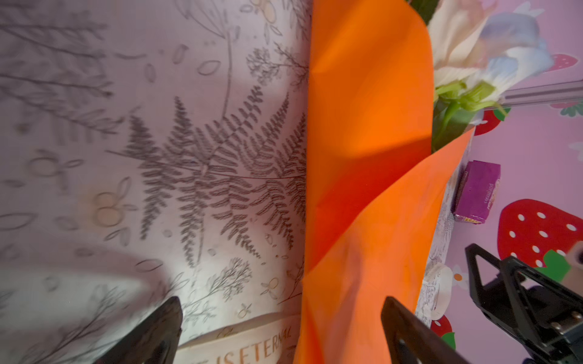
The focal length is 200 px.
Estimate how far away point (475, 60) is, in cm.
14.3
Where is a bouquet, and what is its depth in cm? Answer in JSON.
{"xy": [489, 49], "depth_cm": 15.3}
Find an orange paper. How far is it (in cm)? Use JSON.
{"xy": [385, 104], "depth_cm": 11.9}
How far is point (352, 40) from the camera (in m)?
0.111
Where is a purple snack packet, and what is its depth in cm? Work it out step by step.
Location: (480, 180)
Edge pixels: (467, 221), (486, 162)
Size in pixels = √((486 - 467)² + (221 - 162)²) = 62 px
Actual size ≈ 13.7 cm
Distance = focal length · actual size / size in pixels = 200 · 13.7 / 62 = 44.2 cm
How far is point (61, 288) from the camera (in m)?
0.077
